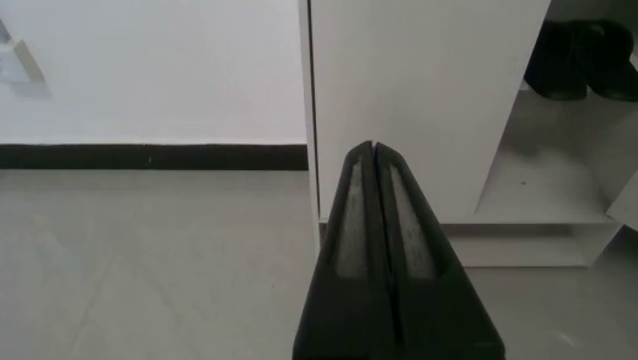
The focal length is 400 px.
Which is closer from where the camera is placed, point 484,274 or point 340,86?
point 340,86

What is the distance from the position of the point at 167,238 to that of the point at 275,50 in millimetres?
474

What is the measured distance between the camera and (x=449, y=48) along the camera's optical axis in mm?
482

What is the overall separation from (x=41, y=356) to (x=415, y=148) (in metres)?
0.76

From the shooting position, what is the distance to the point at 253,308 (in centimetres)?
79.0

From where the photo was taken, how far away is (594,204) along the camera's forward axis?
2.395ft

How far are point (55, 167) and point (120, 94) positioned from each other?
308 millimetres

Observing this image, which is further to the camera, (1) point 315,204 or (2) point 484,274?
(2) point 484,274

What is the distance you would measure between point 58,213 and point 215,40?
55.7cm

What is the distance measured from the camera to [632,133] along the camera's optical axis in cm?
65.8

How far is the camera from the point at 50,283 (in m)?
0.84

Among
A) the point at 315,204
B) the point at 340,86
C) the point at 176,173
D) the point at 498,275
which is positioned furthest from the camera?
the point at 176,173

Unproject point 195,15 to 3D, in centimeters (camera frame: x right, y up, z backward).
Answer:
(-24.1, 32.0, -77.4)

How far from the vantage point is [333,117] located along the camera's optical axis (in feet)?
1.81

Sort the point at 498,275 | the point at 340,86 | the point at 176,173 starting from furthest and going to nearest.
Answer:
the point at 176,173, the point at 498,275, the point at 340,86

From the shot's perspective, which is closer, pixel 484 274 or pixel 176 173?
pixel 484 274

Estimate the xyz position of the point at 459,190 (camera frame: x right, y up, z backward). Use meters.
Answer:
(0.237, -0.017, -0.658)

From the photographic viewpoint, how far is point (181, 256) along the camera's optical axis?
0.87 m

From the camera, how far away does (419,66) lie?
500 millimetres

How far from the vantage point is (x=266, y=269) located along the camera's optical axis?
0.84m

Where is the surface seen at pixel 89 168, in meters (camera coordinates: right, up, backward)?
(-0.584, 0.030, -1.036)

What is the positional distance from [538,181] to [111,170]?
1007 millimetres

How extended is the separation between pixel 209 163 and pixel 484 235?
0.67 metres
